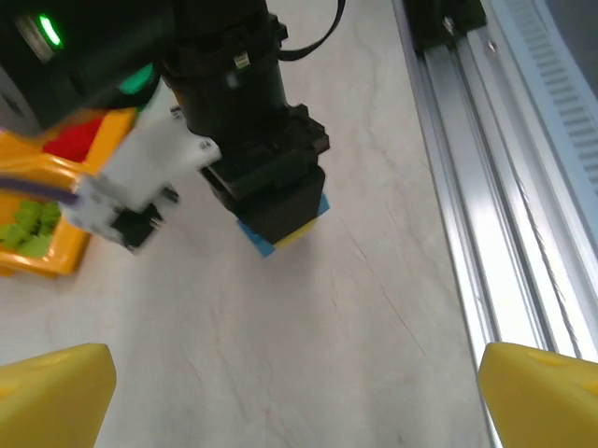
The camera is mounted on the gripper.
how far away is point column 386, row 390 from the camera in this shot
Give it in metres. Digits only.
0.255

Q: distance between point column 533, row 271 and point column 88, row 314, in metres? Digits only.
0.422

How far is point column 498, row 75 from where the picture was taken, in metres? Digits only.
0.331

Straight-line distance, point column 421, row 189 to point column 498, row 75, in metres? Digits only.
0.133

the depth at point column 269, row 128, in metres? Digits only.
0.192

